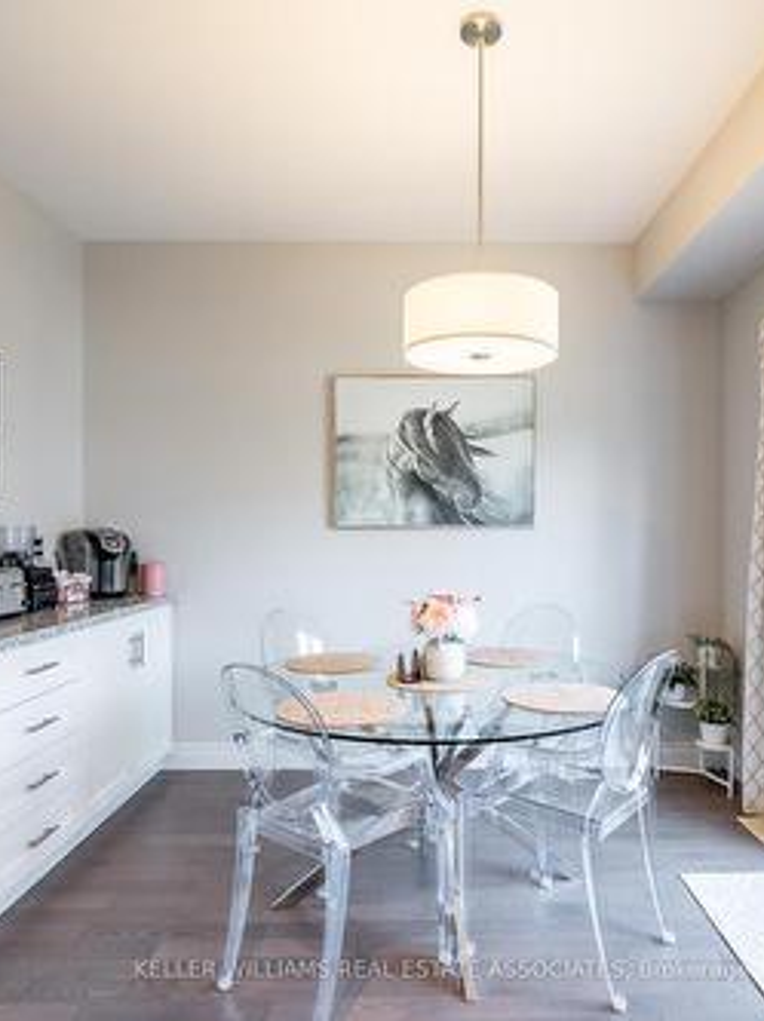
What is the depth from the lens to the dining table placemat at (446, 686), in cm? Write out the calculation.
Edges: (393, 688), (492, 683)
Physical span across the line of sight: about 32.2 cm
Span in the image = sqrt((492 - 393)^2 + (688 - 683)^2) = 99 px
Focal length: about 750 px
Depth = focal length * physical span / span in the image = 750 * 32.2 / 99 = 243.9 cm
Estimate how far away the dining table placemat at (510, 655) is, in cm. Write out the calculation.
Edges: (468, 657), (544, 657)
Physical span across the line of sight: about 30.5 cm
Span in the image = 544 - 468 = 76 px
Depth = focal length * physical span / span in the image = 750 * 30.5 / 76 = 301.0 cm
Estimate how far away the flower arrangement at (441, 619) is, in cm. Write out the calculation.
Edges: (410, 616), (477, 616)
Physical span across the line of sight: about 22.0 cm
Span in the image = 477 - 410 = 67 px
Depth = focal length * physical span / span in the image = 750 * 22.0 / 67 = 246.3 cm
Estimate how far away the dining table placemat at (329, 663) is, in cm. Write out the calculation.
Edges: (284, 663), (374, 663)
Physical span across the line of sight: about 33.7 cm
Span in the image = 374 - 284 = 90 px
Depth = focal length * physical span / span in the image = 750 * 33.7 / 90 = 280.8 cm
